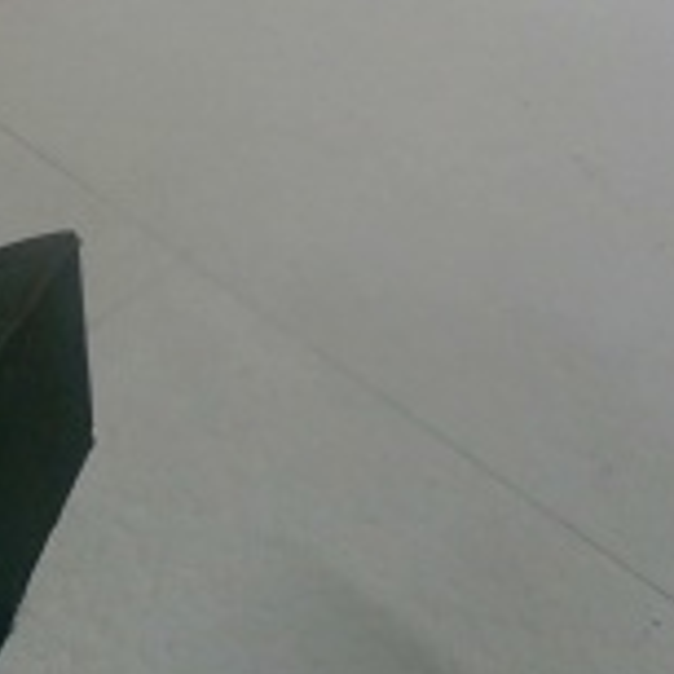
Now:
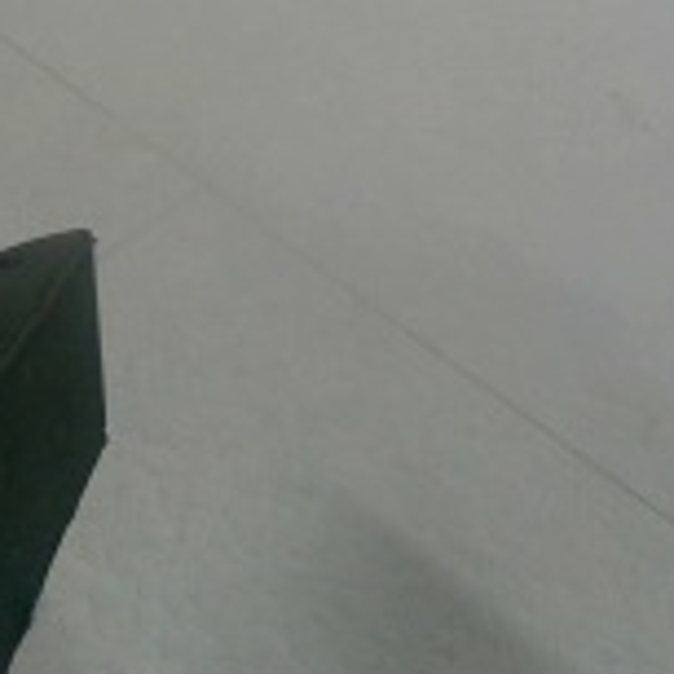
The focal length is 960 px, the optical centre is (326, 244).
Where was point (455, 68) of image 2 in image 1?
[424, 137]
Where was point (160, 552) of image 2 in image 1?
[137, 605]
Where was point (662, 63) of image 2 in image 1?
[624, 124]
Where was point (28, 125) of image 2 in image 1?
[22, 207]
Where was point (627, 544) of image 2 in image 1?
[579, 587]
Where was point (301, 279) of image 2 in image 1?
[274, 344]
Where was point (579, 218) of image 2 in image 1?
[540, 276]
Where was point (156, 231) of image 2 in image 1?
[139, 302]
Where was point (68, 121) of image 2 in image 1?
[59, 201]
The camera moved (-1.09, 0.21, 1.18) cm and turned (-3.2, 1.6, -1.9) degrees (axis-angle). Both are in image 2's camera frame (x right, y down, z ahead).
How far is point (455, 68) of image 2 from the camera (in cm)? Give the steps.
Match in image 1: (424, 137)
Lens distortion: small
Corrected for the turn = (424, 137) rotated by (3.2, -1.6, 1.9) degrees = (402, 86)
Shift in x = 402 - 455 = -53 px
Pixels from centre = 402 - 326 = 76 px
Depth = (focal length * move right - pixels from centre * move ahead) / shift = (960 * (-1.09) - 76 * 1.18) / (-53) = (-1046.4 - 89.68) / (-53) = -1136.08 / (-53) = 21.4 cm
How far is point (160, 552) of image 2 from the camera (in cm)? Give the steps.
Match in image 1: (137, 605)
Lens distortion: small
Corrected for the turn = (137, 605) rotated by (3.2, -1.6, 1.9) degrees = (102, 540)
Shift in x = 102 - 160 = -58 px
Pixels from centre = 102 - 326 = -224 px
Depth = (focal length * move right - pixels from centre * move ahead) / shift = (960 * (-1.09) - (-224) * 1.18) / (-58) = (-1046.4 - (-264.32)) / (-58) = -782.08 / (-58) = 13.5 cm
